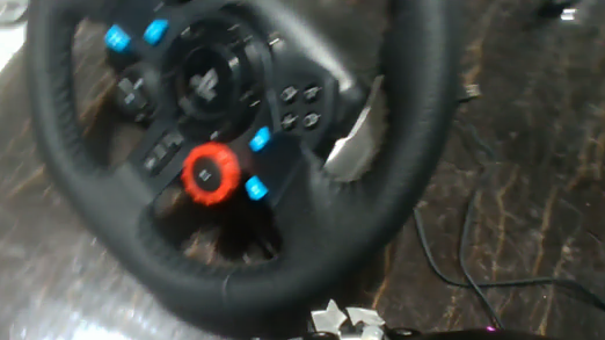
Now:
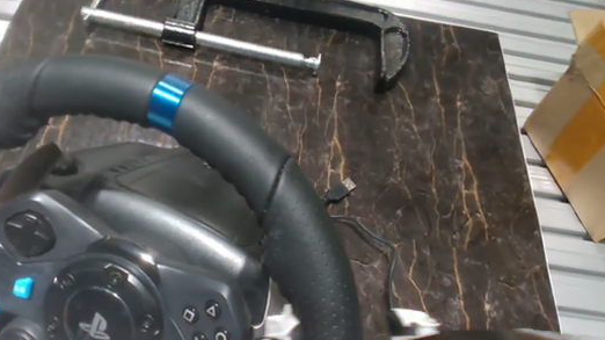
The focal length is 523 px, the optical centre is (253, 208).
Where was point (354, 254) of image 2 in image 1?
[451, 157]
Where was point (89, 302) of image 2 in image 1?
[206, 60]
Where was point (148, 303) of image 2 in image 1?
[257, 73]
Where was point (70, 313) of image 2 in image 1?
[187, 66]
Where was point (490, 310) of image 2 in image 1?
[568, 253]
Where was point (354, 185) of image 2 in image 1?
[478, 93]
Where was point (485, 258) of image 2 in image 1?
[582, 206]
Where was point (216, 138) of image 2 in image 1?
out of view
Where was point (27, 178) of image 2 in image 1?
out of view
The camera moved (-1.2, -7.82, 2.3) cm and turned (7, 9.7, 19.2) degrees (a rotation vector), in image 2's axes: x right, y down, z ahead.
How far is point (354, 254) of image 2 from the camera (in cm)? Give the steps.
Match in image 1: (451, 157)
Lens distortion: small
With the camera's turn undone = (451, 157) rotated by (-7, -9.7, -19.2) degrees = (339, 176)
Disparity in y = 176 - 254 = -78 px
Pixels from centre = 176 - 208 = -32 px
Depth = (focal length * move down - pixels from centre * move ahead) / disparity = (523 * (-7.82) - (-32) * 2.3) / (-78) = (-4089.86 - (-73.6)) / (-78) = -4016.26 / (-78) = 51.5 cm
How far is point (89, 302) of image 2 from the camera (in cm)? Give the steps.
Match in image 1: (206, 60)
Lens distortion: small
With the camera's turn undone = (206, 60) rotated by (-7, -9.7, -19.2) degrees = (82, 160)
Disparity in y = 160 - 302 = -142 px
Pixels from centre = 160 - 208 = -48 px
Depth = (focal length * move down - pixels from centre * move ahead) / disparity = (523 * (-7.82) - (-48) * 2.3) / (-142) = (-4089.86 - (-110.4)) / (-142) = -3979.46 / (-142) = 28.0 cm
